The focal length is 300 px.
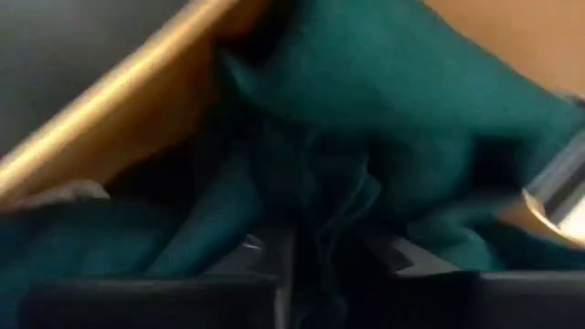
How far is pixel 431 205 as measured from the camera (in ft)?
0.28

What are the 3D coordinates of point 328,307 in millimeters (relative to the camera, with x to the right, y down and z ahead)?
(11, 42, 88)

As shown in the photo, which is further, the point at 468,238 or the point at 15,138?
the point at 15,138

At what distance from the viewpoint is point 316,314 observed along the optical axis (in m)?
0.09

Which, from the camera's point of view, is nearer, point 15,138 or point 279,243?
point 279,243

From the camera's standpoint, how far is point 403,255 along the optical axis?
6.5 cm

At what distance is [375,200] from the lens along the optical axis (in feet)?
0.29

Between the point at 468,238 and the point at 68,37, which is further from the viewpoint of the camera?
the point at 68,37

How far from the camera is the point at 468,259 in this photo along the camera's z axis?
0.284 feet

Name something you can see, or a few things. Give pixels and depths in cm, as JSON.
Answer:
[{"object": "dark teal towel", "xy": [324, 214], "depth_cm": 8.7}]

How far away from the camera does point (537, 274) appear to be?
36 mm

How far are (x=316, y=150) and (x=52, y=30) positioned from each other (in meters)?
0.11

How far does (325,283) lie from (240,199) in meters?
0.04

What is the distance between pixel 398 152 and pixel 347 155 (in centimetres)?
1.4

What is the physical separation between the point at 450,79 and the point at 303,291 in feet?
0.23

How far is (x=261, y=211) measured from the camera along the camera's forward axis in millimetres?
88

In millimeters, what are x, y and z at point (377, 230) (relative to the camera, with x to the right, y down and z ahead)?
(22, 17, 78)

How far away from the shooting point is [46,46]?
4.41 inches
